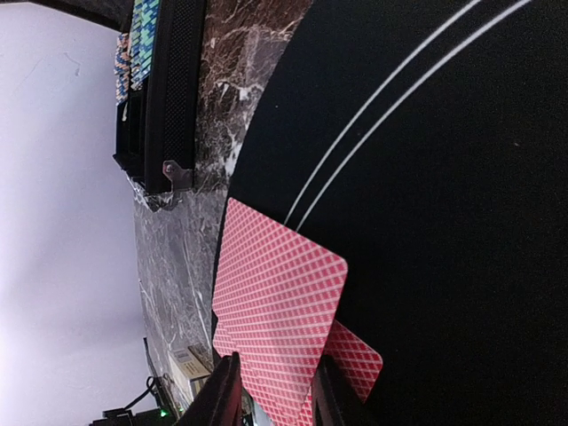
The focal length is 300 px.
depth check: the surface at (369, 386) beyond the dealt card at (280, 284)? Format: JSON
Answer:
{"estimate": false}
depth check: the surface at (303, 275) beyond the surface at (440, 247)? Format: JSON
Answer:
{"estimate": true}
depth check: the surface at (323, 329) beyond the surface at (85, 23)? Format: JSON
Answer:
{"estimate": false}
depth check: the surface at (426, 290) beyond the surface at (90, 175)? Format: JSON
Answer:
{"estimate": false}
